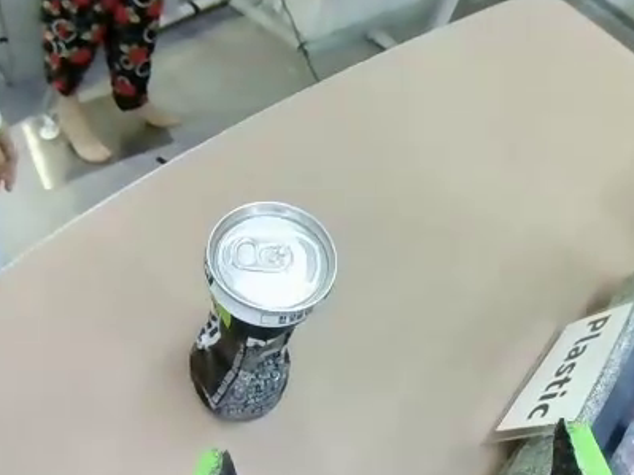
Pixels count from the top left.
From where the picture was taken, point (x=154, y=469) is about 289 millimeters away.
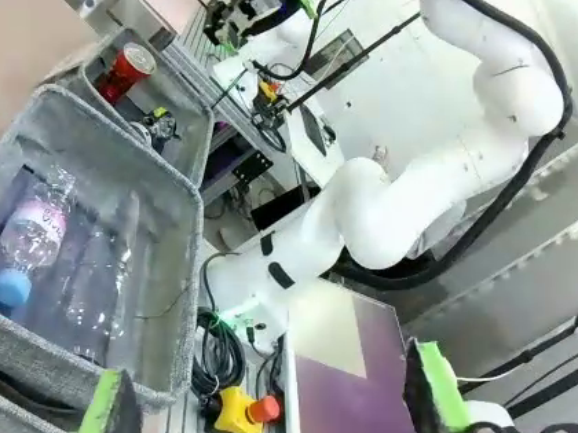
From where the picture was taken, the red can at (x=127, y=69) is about 596 millimeters away.
